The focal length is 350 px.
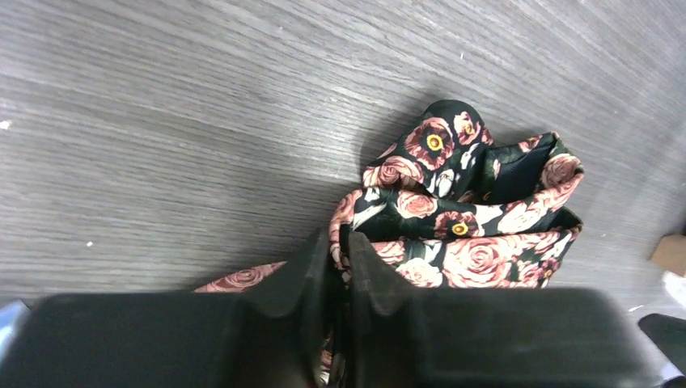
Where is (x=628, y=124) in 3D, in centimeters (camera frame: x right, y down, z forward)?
(19.6, -4.8, 23.8)

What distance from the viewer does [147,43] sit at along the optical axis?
0.11 m

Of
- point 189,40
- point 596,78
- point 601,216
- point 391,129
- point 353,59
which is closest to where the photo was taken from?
point 189,40

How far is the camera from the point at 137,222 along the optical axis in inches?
5.08

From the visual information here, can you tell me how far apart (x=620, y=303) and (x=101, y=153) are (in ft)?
1.56

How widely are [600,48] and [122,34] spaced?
233 millimetres

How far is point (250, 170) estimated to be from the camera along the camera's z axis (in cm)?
13.9

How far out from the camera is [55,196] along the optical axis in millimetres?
115

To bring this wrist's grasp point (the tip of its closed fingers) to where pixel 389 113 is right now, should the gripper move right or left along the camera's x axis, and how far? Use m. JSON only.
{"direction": "right", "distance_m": 0.024}

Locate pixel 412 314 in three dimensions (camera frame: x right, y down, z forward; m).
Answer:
(0.007, 0.012, 0.035)

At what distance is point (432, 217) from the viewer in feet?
0.52

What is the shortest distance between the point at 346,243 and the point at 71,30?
111mm

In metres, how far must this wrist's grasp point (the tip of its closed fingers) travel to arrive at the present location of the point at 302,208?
0.02

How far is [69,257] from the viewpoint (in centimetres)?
12.4

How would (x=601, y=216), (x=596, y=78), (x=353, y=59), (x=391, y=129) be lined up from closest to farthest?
(x=353, y=59) < (x=391, y=129) < (x=596, y=78) < (x=601, y=216)

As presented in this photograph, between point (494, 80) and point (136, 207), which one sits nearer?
point (136, 207)

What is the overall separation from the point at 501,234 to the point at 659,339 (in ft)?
0.44

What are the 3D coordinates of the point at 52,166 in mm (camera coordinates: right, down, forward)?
(-93, -9, 111)

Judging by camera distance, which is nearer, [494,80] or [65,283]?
[65,283]

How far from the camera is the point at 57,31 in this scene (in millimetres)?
98

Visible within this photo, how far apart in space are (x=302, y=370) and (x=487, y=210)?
4.88 inches

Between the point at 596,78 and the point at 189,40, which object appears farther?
the point at 596,78

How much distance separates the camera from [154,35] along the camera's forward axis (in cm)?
10.8

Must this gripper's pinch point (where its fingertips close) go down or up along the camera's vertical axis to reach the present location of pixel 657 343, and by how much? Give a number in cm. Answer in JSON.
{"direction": "down", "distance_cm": 7.1}

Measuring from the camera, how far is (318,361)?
100 mm

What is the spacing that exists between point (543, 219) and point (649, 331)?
118mm

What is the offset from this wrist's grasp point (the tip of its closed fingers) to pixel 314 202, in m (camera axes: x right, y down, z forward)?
(-0.010, -0.015, 0.008)
